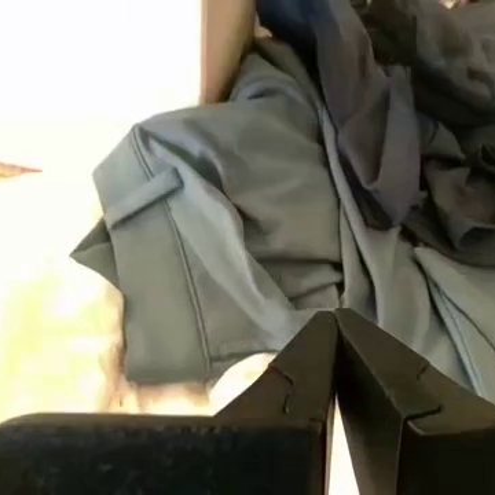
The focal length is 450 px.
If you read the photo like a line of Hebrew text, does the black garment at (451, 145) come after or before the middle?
before

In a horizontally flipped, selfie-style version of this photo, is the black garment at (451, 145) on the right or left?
left

